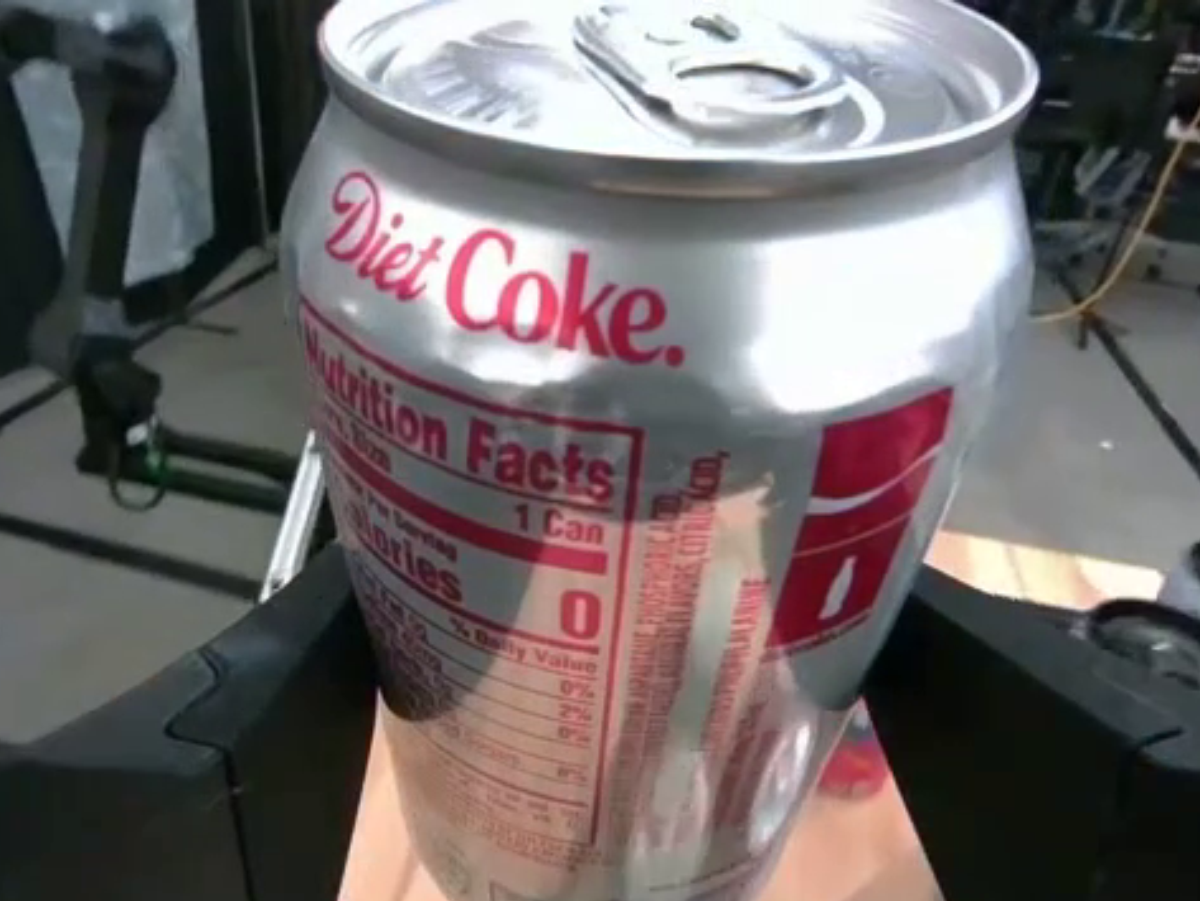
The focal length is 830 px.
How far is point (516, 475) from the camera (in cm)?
5.7
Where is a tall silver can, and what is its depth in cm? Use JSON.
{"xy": [655, 249], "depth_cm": 5.0}
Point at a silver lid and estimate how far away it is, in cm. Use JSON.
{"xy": [752, 87], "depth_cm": 5.9}
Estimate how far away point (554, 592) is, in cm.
6.3
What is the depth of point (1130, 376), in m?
3.08
